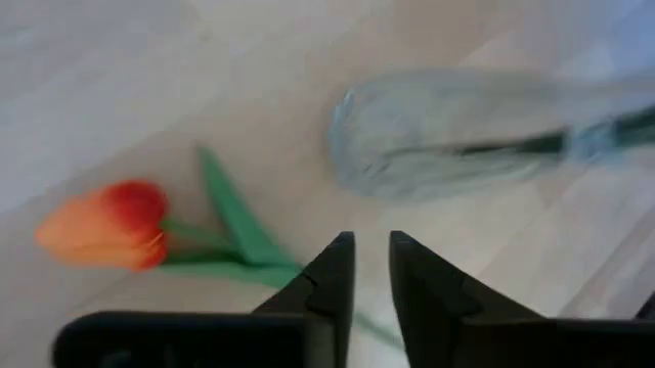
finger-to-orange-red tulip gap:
121 mm
